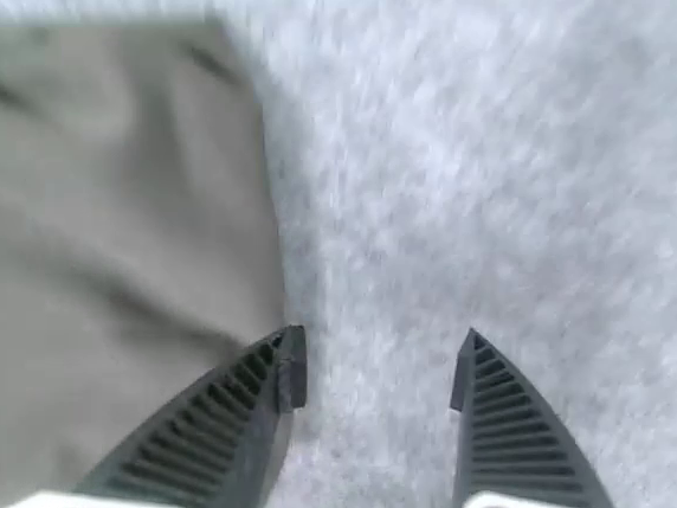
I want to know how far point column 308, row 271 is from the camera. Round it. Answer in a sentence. The distance between the camera and point column 308, row 271 comes out to 18 centimeters.
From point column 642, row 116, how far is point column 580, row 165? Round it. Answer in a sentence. From point column 642, row 116 to point column 580, row 165 it is 3 centimeters.
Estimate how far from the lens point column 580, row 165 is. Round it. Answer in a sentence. From where the picture was taken, point column 580, row 165 is about 19 centimeters away.
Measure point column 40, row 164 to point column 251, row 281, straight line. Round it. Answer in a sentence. The real-world distance between point column 40, row 164 and point column 251, row 281 is approximately 7 centimeters.
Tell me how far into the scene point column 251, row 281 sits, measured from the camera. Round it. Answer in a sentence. From the lens, point column 251, row 281 is about 18 centimeters away.
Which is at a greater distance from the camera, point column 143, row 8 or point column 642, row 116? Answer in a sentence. Between point column 642, row 116 and point column 143, row 8, the one that lies farther from the camera is point column 642, row 116.
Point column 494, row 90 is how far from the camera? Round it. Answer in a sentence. The depth of point column 494, row 90 is 18 centimeters.
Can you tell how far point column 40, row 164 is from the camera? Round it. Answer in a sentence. Along the camera's viewing axis, point column 40, row 164 is 16 centimeters out.
